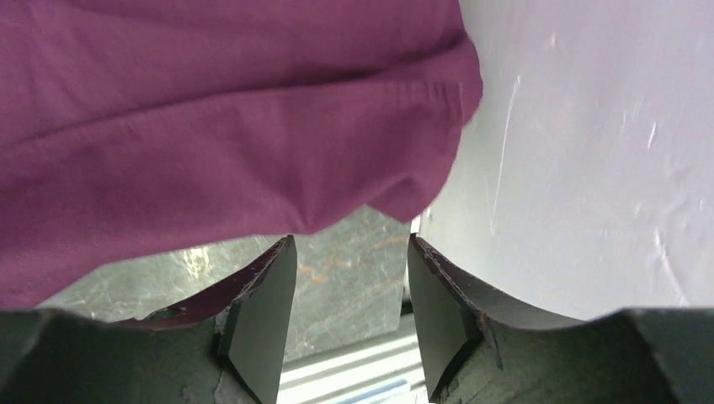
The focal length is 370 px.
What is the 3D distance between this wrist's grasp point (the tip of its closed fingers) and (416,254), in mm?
27

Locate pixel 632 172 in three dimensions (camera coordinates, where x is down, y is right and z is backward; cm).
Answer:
(-1.7, 15.1, -19.7)

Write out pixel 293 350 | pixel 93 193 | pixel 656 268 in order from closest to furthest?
pixel 93 193 < pixel 656 268 < pixel 293 350

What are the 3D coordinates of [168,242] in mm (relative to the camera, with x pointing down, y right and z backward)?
(20, -94, -182)

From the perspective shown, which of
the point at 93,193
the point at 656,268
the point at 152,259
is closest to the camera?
the point at 93,193

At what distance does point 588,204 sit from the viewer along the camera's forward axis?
0.724 ft

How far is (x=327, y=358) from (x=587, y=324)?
31.2cm

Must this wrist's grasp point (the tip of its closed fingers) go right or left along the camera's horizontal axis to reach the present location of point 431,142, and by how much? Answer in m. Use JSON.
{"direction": "right", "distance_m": 0.044}

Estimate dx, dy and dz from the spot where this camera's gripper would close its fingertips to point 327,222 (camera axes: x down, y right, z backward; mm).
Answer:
(-5, -16, -74)

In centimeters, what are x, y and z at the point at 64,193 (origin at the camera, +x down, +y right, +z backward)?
(-0.5, -13.6, -16.9)

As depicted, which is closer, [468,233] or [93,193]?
[93,193]

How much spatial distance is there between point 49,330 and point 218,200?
0.538ft

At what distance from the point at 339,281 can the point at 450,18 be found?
0.217 metres

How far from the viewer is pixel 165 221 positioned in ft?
0.591

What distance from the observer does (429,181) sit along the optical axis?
0.684 ft

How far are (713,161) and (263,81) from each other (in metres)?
0.229

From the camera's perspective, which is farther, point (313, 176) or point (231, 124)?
point (313, 176)

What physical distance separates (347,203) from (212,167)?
7.7 cm

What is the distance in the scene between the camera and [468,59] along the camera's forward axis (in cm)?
25.1

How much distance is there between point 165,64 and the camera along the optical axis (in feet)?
0.626

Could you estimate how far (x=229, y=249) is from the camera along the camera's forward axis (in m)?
0.244

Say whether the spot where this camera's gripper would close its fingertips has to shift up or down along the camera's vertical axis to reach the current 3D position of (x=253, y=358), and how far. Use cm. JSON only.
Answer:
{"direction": "down", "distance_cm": 2.3}

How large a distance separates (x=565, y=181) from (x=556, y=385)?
21.5cm

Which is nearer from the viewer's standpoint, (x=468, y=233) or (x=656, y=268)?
(x=656, y=268)

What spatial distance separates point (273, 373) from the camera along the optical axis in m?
0.115

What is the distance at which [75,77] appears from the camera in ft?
0.579

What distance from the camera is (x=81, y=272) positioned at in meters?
0.180
